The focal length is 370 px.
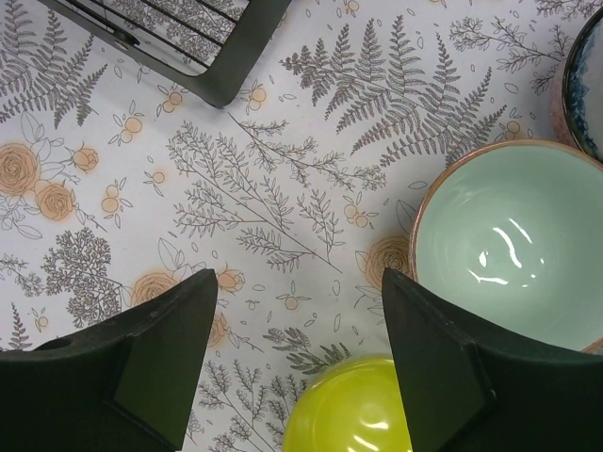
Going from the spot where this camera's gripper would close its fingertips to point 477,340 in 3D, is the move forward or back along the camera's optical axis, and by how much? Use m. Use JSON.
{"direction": "back", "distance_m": 0.072}

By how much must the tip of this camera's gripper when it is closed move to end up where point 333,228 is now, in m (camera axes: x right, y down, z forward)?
(0.023, -0.020, 0.109)

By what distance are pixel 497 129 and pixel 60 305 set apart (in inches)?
13.28

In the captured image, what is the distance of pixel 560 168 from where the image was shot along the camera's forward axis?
0.194 meters

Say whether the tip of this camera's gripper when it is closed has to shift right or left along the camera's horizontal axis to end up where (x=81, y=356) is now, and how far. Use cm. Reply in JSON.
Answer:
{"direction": "left", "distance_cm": 3.6}

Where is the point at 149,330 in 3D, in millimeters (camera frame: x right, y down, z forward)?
(-36, 23, 86)

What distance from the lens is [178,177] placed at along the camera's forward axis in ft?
0.871

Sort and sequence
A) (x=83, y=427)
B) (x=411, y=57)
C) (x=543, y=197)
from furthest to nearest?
(x=411, y=57), (x=543, y=197), (x=83, y=427)

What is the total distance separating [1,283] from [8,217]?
0.050 meters

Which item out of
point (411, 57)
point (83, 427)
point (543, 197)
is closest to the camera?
point (83, 427)

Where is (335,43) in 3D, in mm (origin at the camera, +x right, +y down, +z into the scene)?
(24, -131, 258)

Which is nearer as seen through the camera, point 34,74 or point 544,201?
point 544,201

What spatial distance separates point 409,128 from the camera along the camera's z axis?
0.255m

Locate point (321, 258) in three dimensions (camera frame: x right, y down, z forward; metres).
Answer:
(0.014, 0.020, 0.259)

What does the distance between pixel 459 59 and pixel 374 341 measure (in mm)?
203

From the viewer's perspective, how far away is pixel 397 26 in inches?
10.03

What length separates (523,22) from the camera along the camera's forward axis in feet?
0.818

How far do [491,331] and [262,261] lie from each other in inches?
7.56

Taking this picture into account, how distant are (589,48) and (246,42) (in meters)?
0.179

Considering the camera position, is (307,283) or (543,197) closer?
(543,197)

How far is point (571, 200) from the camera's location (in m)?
0.201

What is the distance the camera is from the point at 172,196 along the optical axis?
26.6cm

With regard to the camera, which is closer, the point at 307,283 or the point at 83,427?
the point at 83,427

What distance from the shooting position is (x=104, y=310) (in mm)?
270

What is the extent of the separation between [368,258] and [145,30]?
0.228 metres

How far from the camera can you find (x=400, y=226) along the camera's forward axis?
25.5cm

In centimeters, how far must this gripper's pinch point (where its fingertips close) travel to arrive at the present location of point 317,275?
11.2
